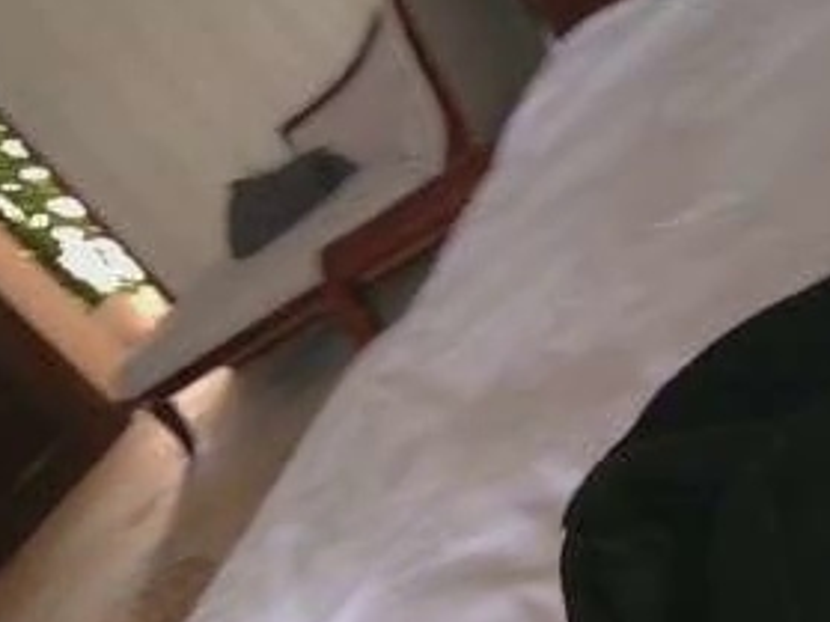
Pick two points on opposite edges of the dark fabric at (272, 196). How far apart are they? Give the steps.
Real size ≈ 42.1 cm
Opposite edges: (230, 227), (334, 153)
Size in pixels = √((334 − 230)² + (227 − 153)²) = 128 px
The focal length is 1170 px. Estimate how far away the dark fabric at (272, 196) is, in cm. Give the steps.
Distance from the camera = focal length × real size ÷ size in pixels = 1170 × 42.1 ÷ 128 = 384.8 cm
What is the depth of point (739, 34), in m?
1.096
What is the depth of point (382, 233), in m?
1.850
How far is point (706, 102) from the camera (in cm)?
99.3
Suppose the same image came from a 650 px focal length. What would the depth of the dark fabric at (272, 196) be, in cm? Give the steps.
Distance from the camera = focal length × real size ÷ size in pixels = 650 × 42.1 ÷ 128 = 213.8 cm
